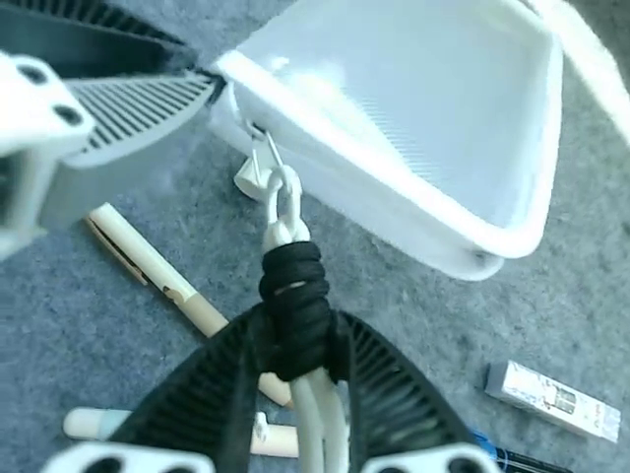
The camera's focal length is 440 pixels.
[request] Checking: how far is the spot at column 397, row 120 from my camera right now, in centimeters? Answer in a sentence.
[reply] Measured from the camera, the spot at column 397, row 120 is 23.8 cm away.
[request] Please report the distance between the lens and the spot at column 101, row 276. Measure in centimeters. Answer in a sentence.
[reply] The distance between the lens and the spot at column 101, row 276 is 19.9 cm.
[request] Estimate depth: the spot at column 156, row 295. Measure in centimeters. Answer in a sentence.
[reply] Measured from the camera, the spot at column 156, row 295 is 20.1 cm away.
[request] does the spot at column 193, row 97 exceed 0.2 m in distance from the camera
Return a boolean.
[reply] False
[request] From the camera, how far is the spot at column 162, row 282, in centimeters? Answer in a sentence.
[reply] The depth of the spot at column 162, row 282 is 19.6 cm.
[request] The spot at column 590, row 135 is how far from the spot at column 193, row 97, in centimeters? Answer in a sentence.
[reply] Going straight from the spot at column 193, row 97 to the spot at column 590, row 135 covers 24.3 cm.
